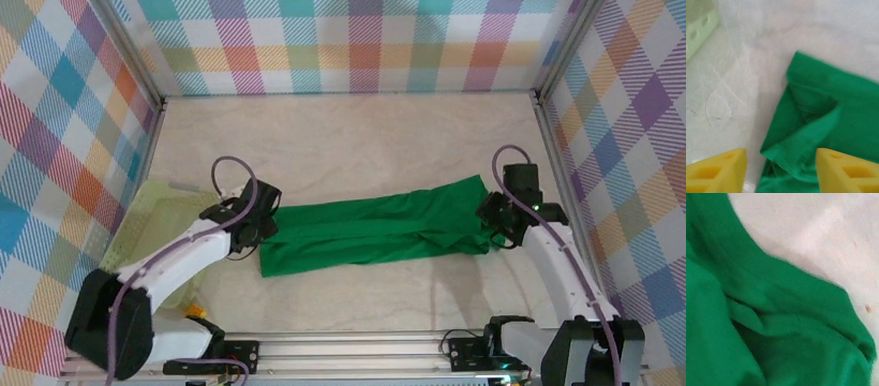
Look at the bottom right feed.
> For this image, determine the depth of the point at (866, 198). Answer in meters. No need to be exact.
Roughly 0.19 m.
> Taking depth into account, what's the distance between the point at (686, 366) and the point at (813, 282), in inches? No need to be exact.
Just about 4 in.
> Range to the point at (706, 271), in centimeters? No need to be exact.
Maybe 18 cm.
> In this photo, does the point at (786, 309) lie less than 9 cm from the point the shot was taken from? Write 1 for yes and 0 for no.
0
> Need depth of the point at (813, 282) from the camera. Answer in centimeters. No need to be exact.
Around 19 cm.
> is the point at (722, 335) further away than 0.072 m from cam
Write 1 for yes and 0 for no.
1
